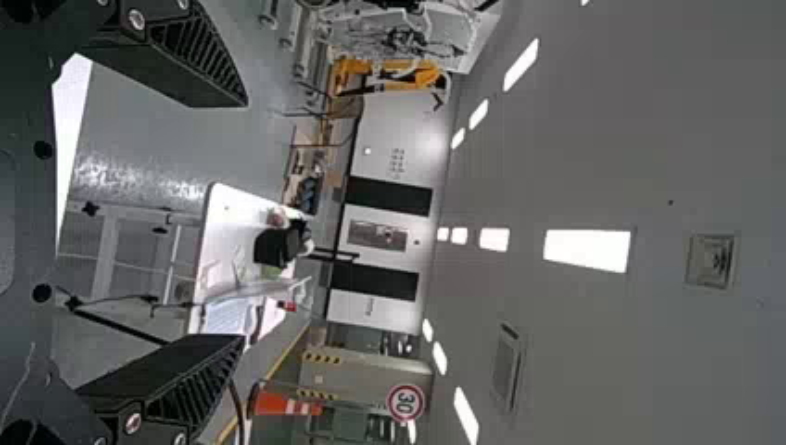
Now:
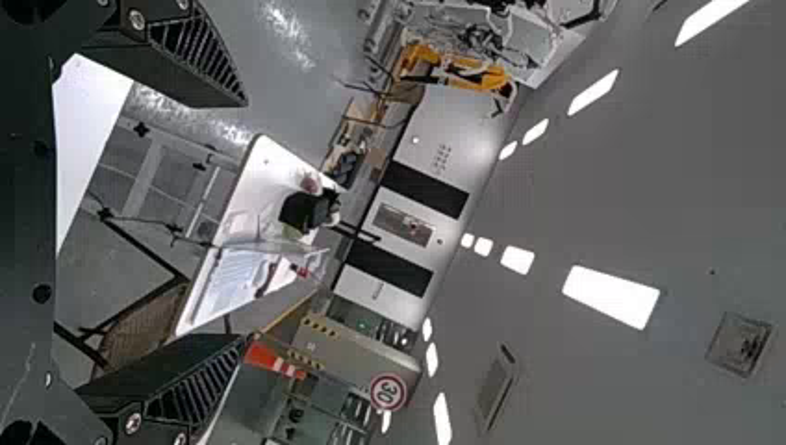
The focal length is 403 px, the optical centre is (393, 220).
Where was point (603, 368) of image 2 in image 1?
[600, 318]
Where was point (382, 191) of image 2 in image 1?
[349, 208]
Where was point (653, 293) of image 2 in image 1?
[625, 236]
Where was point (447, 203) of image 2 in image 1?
[414, 203]
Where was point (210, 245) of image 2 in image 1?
[191, 304]
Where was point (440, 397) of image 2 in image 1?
[457, 392]
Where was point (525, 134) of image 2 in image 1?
[470, 119]
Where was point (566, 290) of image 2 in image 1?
[546, 255]
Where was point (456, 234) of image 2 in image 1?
[431, 231]
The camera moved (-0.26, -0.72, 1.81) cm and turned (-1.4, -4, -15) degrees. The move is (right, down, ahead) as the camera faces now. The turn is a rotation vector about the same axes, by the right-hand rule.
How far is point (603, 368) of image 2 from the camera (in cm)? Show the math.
Same point in image 1: (600, 318)
Lens distortion: small
Without the rotation = (600, 318) rotated by (1.4, 4, 15) degrees = (602, 366)
Parallax in y = 366 - 368 = -2 px, too small to triangulate
Estimated depth ≈ 257.6 cm
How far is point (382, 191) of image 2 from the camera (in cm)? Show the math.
Same point in image 1: (349, 208)
Lens distortion: small
Without the rotation = (349, 208) rotated by (1.4, 4, 15) degrees = (383, 191)
Parallax in x = 383 - 382 = 1 px, too small to triangulate
Estimated depth ≈ 964.6 cm
